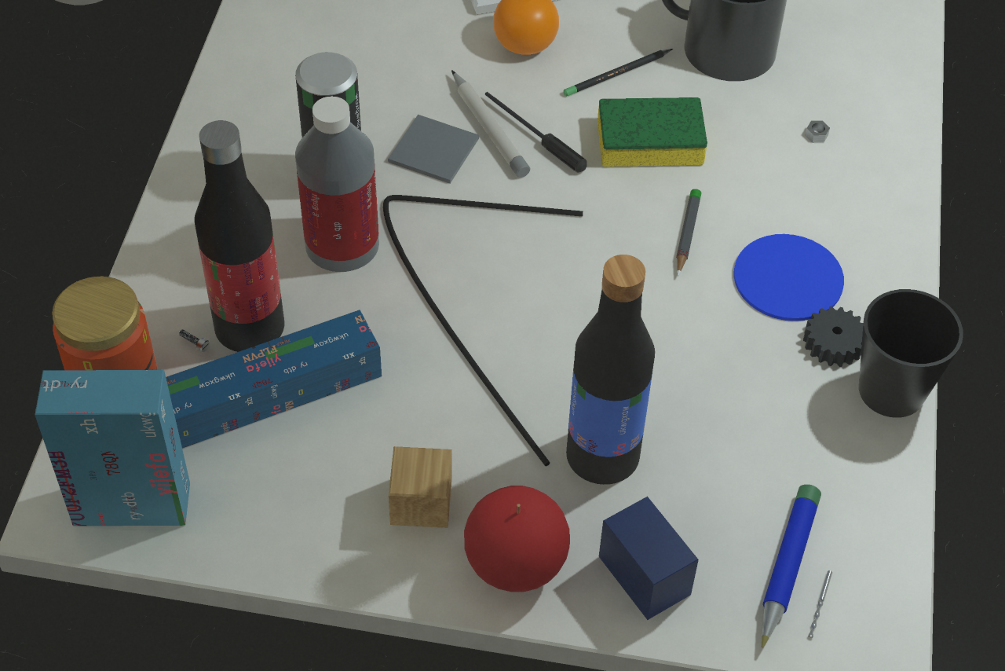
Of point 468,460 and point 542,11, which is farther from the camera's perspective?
point 542,11

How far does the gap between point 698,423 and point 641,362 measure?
169mm

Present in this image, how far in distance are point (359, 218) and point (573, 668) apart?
82.6 cm

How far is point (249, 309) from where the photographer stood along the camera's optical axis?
1.40 m

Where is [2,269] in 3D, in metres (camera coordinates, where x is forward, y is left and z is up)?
(2.442, 0.715, 0.094)

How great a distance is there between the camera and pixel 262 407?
4.554 ft

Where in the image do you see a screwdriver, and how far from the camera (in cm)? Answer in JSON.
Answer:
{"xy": [550, 142], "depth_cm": 158.2}

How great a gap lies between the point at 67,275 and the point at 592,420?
1.34m

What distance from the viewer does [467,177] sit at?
5.156 ft

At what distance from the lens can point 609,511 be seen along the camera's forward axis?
4.439 ft

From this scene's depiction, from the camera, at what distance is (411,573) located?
131.6cm

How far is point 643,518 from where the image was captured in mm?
1286

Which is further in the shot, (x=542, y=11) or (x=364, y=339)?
(x=542, y=11)

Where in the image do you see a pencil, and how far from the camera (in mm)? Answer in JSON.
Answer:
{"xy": [688, 229], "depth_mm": 1525}

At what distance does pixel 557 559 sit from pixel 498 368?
0.22 meters

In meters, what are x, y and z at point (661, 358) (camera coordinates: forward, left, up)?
(1.448, -0.135, -0.020)

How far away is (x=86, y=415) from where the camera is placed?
3.993 ft

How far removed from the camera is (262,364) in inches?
54.46

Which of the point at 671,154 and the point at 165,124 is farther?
the point at 165,124
